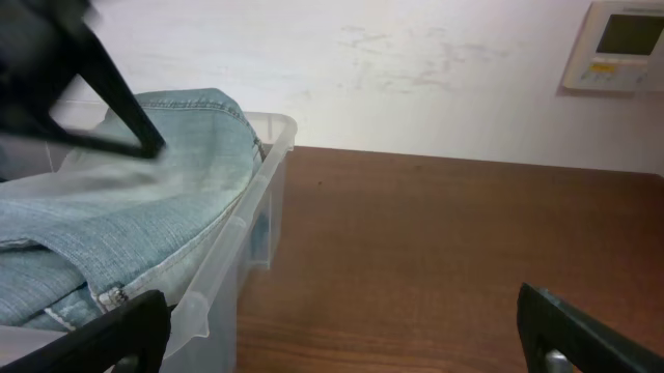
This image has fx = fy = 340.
**If I drew a straight line from the spot at <212, 45> to the spot at <331, 240>, how long would it be? (in meters) A rough figure will do. Reply in plain English.**
The spot at <331, 240> lies at a distance from the spot at <212, 45> of about 0.39 meters.

**The spot at <278, 355> or the spot at <583, 44>: which one is nearer the camera? Reply in plain English.**
Depth-wise, of the spot at <278, 355> and the spot at <583, 44>, the nearer is the spot at <278, 355>.

**Estimate depth: the spot at <212, 45>. (in meters) A rough figure will do. Reply in plain English.**
From where the picture was taken, the spot at <212, 45> is about 0.56 meters away.

**Depth of the spot at <331, 240> from the viewer? (in meters) A rough figure will do. Reply in plain English.**
From the lens, the spot at <331, 240> is about 0.39 meters away.

**The spot at <442, 289> — depth? (in meters) A rough figure will do. Reply in plain English.**
The scene depth at the spot at <442, 289> is 0.34 meters.

